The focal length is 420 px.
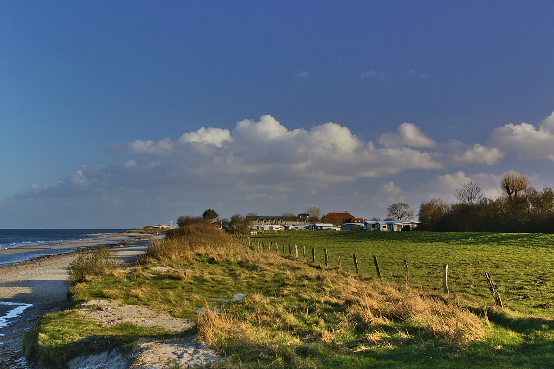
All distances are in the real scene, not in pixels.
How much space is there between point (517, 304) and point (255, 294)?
31.5 feet

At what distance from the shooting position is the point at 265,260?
2966cm

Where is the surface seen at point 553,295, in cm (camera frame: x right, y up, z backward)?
(1021, -412, -1513)

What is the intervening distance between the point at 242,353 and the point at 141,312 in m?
6.34

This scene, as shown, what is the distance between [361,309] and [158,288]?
10.3 m

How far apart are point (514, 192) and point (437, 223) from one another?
13563 millimetres

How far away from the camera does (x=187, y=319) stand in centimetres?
1239

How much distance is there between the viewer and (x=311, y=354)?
7.75 meters

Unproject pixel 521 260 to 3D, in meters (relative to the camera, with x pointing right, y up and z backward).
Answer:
(15.84, -4.98, -26.74)

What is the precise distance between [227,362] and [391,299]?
24.4 feet

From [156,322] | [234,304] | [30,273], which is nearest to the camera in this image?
[156,322]

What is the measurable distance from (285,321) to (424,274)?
1400 cm

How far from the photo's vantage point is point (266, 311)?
40.1 feet

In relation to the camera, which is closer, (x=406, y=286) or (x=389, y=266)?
(x=406, y=286)

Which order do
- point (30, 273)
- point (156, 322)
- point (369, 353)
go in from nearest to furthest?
point (369, 353) → point (156, 322) → point (30, 273)

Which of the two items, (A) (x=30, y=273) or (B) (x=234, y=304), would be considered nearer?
(B) (x=234, y=304)

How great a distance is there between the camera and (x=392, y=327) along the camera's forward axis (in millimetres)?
9940

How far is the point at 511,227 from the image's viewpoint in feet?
181

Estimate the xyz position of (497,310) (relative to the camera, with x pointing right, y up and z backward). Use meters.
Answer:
(5.97, -3.42, -11.11)

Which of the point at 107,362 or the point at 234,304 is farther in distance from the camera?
the point at 234,304

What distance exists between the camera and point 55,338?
9.79 m

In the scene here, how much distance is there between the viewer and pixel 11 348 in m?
11.1

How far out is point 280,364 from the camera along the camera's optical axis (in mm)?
7011
